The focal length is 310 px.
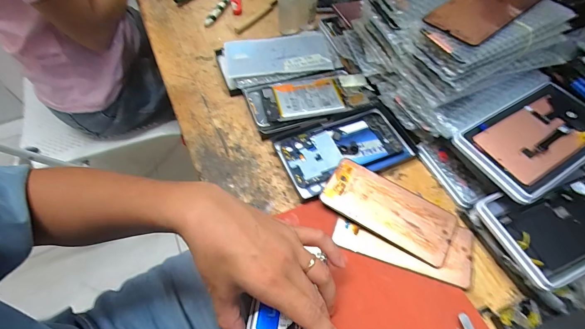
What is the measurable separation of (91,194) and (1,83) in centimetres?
119.1

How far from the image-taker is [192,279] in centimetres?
49.6

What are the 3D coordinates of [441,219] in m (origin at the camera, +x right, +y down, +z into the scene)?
(0.173, 0.064, 0.359)

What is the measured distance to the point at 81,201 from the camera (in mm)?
300

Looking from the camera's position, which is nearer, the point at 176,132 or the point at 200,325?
the point at 200,325

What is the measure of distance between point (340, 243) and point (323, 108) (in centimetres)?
18.7

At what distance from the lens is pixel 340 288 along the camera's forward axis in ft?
1.068

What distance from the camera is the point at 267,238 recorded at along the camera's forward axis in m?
0.272

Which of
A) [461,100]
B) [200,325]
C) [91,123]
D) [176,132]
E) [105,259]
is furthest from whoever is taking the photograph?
[105,259]

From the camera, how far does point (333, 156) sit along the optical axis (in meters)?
0.411

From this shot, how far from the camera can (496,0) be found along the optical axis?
363 mm

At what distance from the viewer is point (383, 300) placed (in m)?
0.320

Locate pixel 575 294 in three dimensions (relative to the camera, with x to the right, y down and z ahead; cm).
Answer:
(29.2, 13.5, 32.0)

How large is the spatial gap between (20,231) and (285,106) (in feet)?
1.043

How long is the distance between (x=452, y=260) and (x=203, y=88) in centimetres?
41.1

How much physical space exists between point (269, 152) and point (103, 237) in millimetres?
215

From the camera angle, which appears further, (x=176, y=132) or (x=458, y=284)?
(x=176, y=132)

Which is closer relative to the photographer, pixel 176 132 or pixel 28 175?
pixel 28 175

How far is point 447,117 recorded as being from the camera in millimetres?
371

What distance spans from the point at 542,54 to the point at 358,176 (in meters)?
0.262

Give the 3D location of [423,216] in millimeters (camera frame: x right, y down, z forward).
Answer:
(152, 61, 359)

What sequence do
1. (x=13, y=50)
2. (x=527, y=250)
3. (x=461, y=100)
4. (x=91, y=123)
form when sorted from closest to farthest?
(x=527, y=250) → (x=461, y=100) → (x=13, y=50) → (x=91, y=123)

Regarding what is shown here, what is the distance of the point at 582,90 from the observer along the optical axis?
1.225 feet
